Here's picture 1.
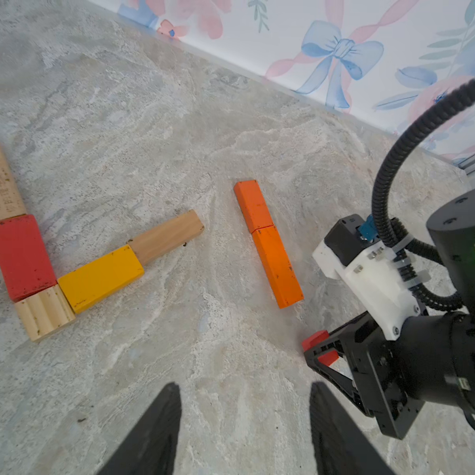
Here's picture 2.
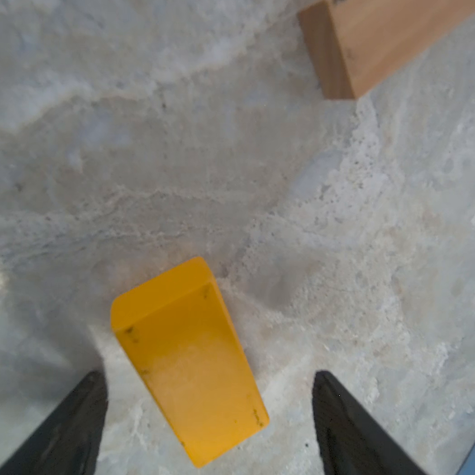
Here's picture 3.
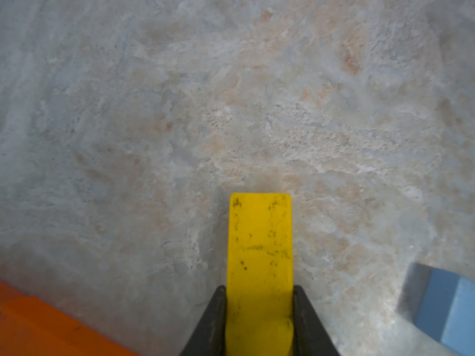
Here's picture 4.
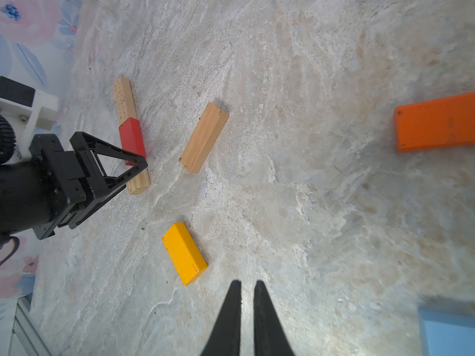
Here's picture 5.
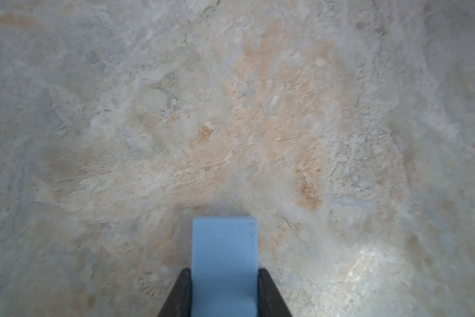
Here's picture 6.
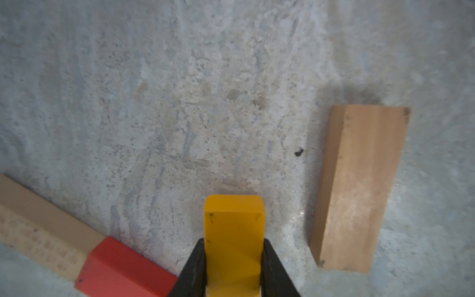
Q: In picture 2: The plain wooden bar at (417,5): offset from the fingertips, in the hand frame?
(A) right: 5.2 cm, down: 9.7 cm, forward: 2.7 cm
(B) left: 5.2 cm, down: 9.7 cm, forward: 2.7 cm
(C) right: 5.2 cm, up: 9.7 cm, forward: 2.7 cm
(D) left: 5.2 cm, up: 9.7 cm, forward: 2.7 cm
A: C
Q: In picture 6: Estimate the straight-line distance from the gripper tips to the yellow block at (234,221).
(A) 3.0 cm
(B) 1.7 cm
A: A
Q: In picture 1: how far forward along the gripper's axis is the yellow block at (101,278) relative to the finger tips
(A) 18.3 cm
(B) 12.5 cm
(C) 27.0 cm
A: B
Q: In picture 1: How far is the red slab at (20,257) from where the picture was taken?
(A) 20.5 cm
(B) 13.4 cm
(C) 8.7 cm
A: A
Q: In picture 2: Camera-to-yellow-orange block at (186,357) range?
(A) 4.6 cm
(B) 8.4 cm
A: B
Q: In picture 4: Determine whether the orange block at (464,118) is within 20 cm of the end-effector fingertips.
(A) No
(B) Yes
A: B
